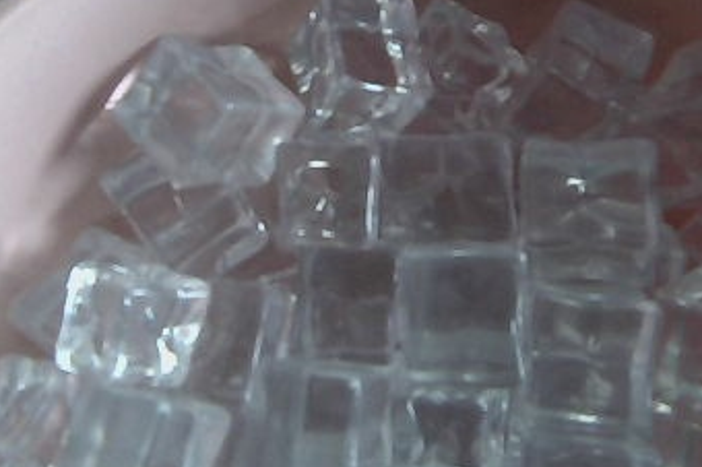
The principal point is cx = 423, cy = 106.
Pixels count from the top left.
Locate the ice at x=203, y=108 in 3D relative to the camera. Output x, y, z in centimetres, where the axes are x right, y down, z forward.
(-4.0, 0.0, 17.3)

